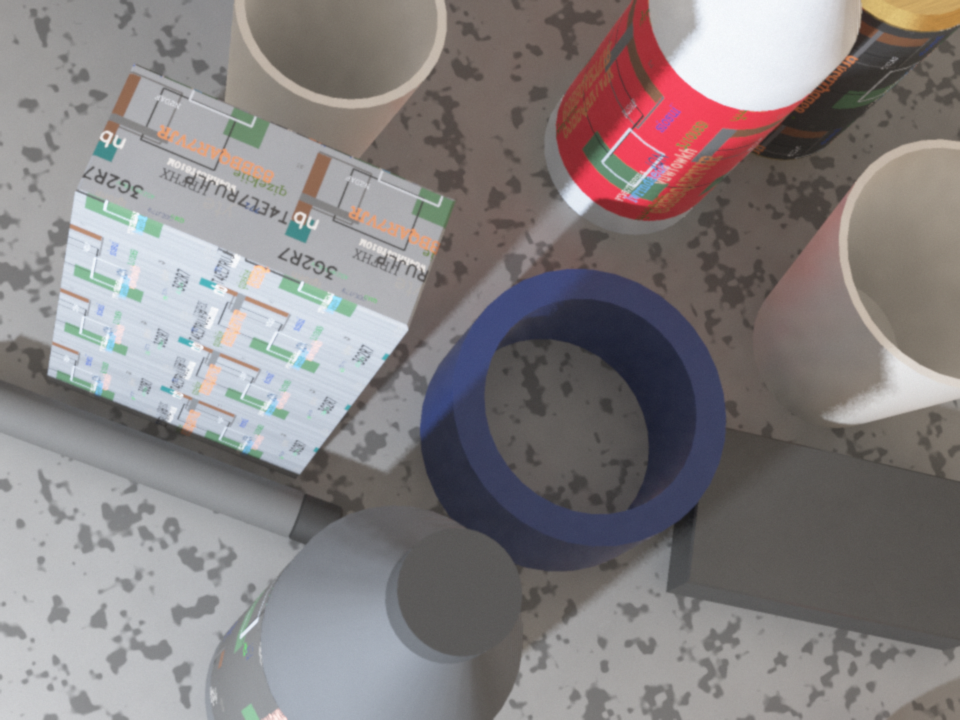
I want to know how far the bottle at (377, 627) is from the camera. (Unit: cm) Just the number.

44

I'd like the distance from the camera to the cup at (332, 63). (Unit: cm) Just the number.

65

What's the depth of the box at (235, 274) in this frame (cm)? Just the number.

48

